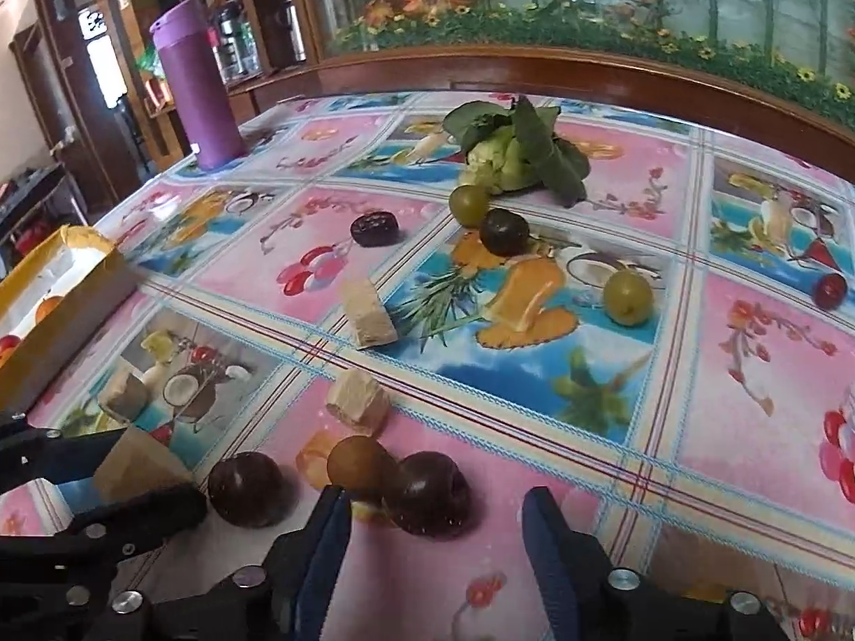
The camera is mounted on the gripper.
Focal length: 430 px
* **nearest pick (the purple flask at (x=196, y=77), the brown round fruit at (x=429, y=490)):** The brown round fruit
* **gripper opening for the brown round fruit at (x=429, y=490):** 2.5 cm
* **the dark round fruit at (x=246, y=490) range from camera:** 12.9 cm
